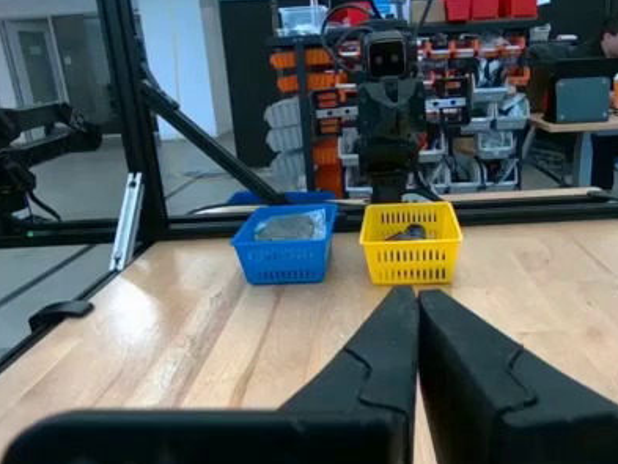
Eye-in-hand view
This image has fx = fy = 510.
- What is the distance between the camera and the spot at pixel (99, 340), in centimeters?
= 52.5
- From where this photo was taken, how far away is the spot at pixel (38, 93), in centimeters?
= 456.1
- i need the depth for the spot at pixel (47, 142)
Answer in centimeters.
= 82.7
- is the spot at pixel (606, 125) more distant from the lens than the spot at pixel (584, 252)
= yep
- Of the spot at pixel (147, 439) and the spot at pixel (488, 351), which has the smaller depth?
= spot at pixel (147, 439)
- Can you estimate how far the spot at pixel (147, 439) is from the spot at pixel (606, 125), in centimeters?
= 213.0
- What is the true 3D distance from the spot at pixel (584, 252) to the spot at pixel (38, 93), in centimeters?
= 488.6
